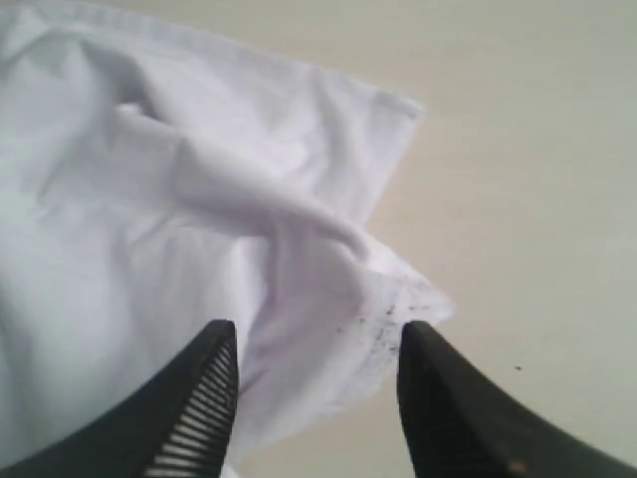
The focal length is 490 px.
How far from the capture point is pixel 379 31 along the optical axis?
0.892 ft

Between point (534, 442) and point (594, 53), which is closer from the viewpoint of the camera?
point (534, 442)

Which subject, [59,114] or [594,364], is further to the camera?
[59,114]

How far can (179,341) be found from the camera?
23.5 centimetres

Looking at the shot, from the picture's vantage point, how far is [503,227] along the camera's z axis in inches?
9.30

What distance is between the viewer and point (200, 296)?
0.239 meters

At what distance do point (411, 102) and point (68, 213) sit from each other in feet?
0.617

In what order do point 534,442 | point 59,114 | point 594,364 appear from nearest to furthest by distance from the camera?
point 534,442
point 594,364
point 59,114

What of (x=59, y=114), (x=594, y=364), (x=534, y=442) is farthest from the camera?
(x=59, y=114)

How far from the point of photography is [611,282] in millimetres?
225

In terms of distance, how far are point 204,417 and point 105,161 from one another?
0.685ft

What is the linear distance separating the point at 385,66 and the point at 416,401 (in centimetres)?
20.3

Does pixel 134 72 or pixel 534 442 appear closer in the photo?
pixel 534 442

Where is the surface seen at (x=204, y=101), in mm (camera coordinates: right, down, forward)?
(-61, -65, 268)

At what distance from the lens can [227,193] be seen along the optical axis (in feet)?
0.827

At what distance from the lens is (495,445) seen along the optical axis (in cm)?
6.8

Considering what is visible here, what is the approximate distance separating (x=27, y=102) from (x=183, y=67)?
9.0 centimetres

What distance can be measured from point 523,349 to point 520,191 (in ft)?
0.244

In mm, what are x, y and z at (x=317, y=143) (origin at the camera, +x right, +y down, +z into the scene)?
(0, -40, 256)

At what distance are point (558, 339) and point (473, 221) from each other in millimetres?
64

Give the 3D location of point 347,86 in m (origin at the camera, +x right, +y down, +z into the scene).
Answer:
(0.016, -0.072, 0.263)

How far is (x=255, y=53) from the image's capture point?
0.274 metres

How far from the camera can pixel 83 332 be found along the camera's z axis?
0.240m
